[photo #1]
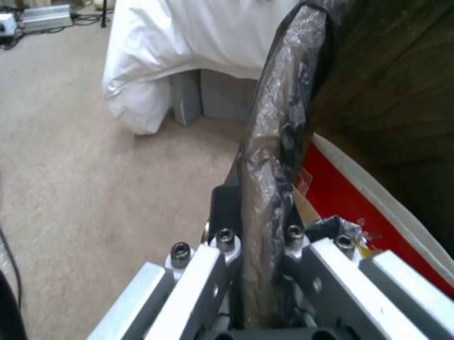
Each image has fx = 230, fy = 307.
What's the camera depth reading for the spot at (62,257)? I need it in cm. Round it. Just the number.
60
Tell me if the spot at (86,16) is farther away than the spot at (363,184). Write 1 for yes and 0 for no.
1
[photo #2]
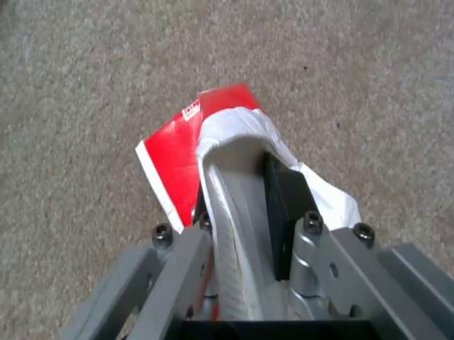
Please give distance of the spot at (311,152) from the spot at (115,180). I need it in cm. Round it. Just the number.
14
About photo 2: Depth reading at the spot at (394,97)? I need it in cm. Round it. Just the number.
16
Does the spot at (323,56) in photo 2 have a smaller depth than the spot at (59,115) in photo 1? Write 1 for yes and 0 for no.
1
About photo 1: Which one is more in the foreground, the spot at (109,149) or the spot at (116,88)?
spot at (116,88)
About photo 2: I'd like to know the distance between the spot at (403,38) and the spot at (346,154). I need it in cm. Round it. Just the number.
8
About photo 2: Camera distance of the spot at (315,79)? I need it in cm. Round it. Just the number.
16
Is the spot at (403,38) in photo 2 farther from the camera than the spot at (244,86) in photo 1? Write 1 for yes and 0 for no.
0
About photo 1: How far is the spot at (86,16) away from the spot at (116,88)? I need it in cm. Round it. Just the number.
102
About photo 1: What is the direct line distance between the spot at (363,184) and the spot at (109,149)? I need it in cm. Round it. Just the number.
81
